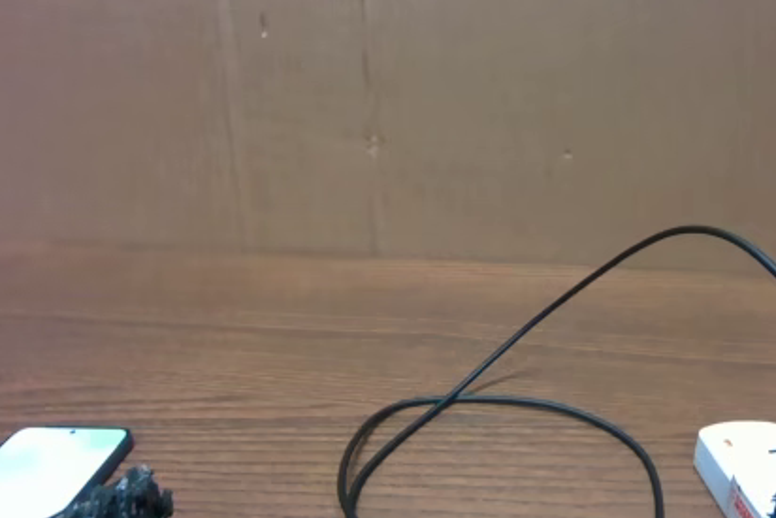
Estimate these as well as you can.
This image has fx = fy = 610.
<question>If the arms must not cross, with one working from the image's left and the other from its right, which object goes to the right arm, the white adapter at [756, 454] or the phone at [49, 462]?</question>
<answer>the white adapter</answer>
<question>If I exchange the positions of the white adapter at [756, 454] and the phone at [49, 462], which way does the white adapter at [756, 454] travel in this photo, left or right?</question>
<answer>left</answer>
